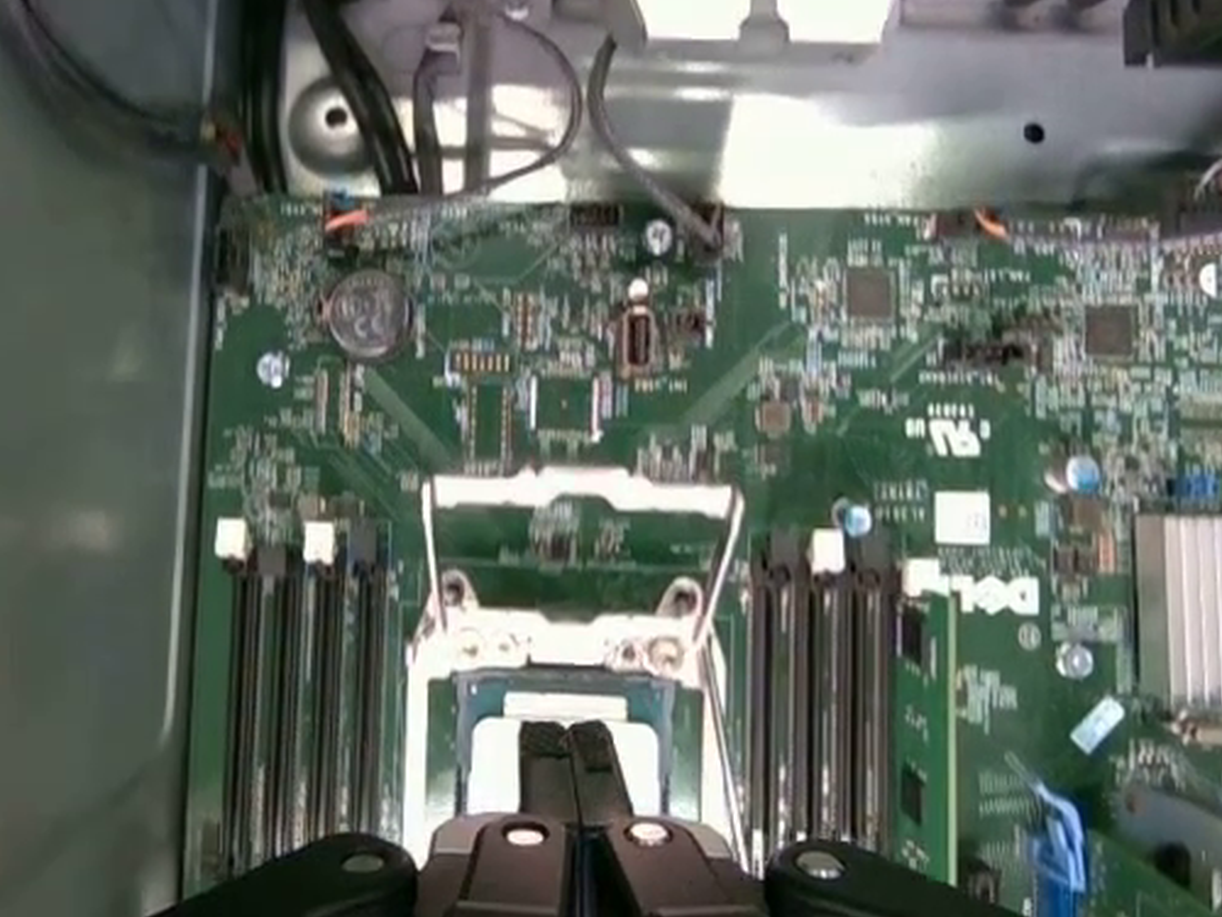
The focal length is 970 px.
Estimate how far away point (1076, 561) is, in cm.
22.7
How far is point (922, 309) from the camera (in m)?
0.235
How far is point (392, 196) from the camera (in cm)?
24.3
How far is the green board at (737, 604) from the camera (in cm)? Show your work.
Actual size ≈ 14.8 cm
Edge pixels: (731, 833), (750, 213)
Size in pixels = sqrt((750 - 731)^2 + (833 - 213)^2) = 620 px
Depth = focal length * actual size / size in pixels = 970 * 14.8 / 620 = 23.2 cm
